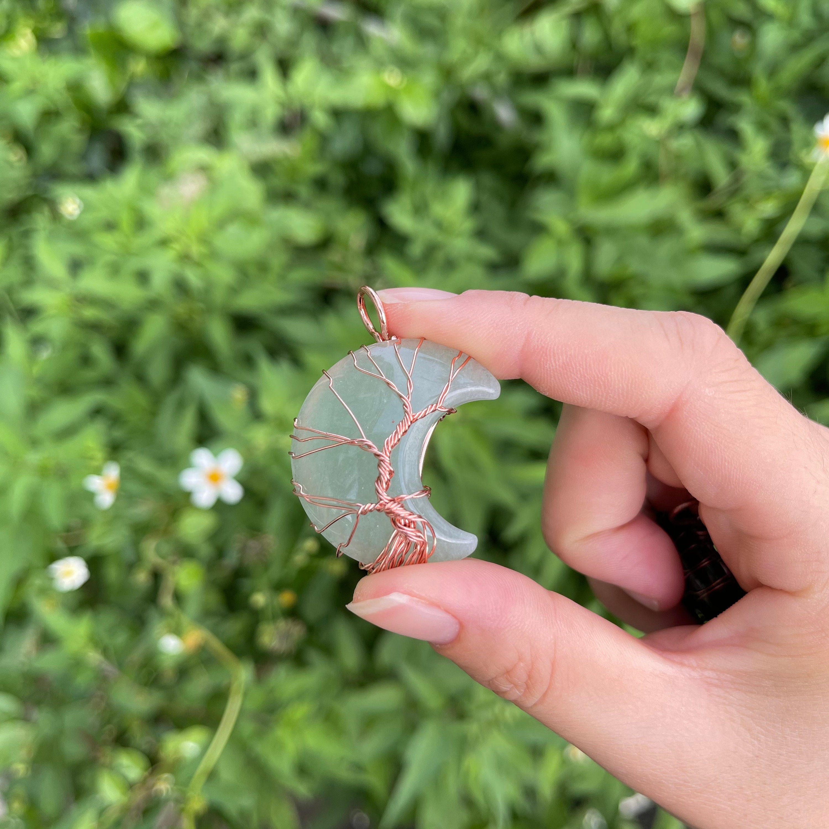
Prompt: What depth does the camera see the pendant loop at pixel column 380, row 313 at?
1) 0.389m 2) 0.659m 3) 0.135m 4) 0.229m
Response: 3)

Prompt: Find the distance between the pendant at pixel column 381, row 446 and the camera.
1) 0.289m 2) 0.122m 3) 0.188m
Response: 2)

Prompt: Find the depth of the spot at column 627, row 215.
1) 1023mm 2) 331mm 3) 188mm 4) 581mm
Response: 3)

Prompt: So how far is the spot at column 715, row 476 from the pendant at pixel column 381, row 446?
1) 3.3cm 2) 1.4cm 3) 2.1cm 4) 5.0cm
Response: 4)

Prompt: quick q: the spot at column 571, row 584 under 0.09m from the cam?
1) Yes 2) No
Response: 2)

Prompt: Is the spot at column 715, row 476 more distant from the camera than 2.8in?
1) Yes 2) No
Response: 1)

